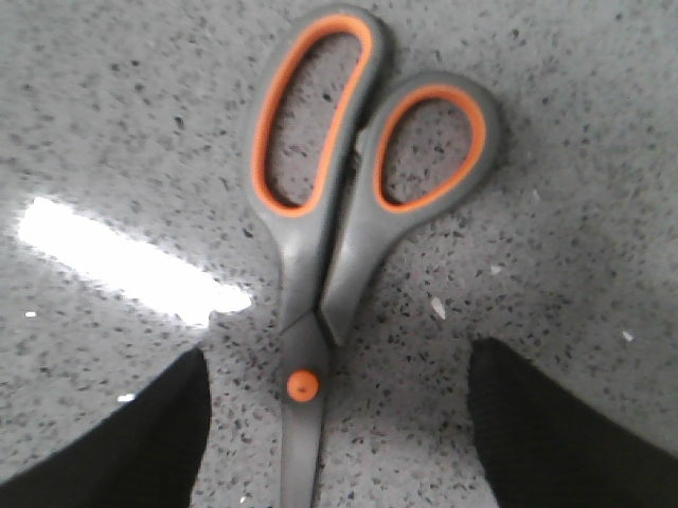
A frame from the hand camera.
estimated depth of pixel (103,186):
17.5 cm
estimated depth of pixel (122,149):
17.4 cm
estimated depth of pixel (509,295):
17.4 cm
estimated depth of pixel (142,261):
17.5 cm
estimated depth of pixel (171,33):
17.4 cm
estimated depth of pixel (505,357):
10.3 cm
